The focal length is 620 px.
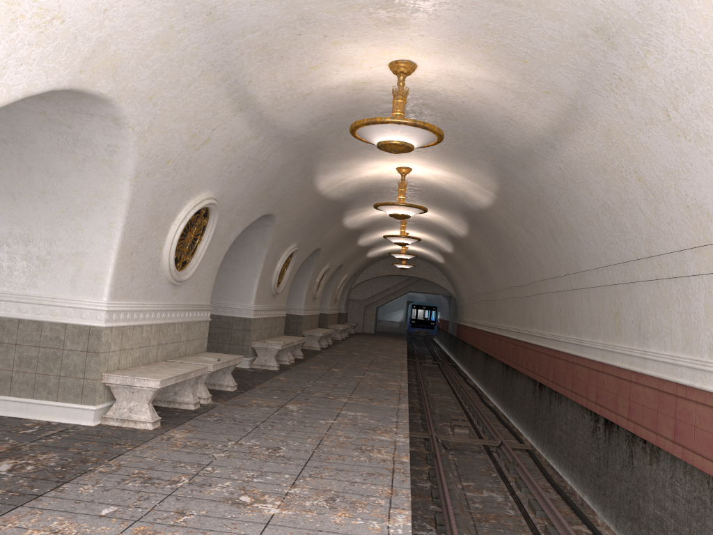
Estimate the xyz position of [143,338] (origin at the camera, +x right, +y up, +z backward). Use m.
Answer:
(-2.45, -0.82, -7.12)

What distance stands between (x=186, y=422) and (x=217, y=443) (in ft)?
3.09

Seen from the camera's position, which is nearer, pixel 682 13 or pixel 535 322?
pixel 682 13

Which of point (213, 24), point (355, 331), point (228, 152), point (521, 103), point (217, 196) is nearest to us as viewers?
point (213, 24)

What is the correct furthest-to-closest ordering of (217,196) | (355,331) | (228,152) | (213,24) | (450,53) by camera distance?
(355,331), (217,196), (228,152), (450,53), (213,24)

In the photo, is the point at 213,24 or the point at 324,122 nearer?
the point at 213,24

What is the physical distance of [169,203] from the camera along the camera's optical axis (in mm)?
6909

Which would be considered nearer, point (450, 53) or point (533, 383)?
point (450, 53)

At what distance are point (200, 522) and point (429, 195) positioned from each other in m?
10.6

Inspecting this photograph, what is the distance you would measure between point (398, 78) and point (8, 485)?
16.6ft

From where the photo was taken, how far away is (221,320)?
12.2m

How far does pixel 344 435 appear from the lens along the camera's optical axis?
6.73 m

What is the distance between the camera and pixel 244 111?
6702 mm

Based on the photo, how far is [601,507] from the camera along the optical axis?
7.94 meters

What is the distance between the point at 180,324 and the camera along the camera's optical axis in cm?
826

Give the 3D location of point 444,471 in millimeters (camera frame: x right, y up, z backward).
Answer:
(1319, -3060, -9246)

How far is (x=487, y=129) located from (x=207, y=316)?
4.87 m

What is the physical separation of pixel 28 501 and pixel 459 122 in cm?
640

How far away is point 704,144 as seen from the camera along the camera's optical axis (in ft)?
15.0

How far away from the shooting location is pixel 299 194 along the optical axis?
1103 centimetres

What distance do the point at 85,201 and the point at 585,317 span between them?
6743 millimetres

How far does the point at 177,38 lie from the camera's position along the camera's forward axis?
4.85 metres

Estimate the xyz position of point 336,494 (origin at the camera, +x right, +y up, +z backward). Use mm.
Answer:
(-148, -1696, -4606)
